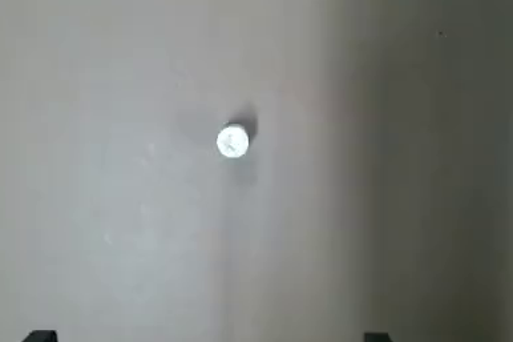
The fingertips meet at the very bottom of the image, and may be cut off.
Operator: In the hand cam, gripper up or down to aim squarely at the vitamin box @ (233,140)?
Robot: Up, in the camera frame.
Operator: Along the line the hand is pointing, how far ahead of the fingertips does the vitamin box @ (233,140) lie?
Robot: That'd be 15.8 inches.
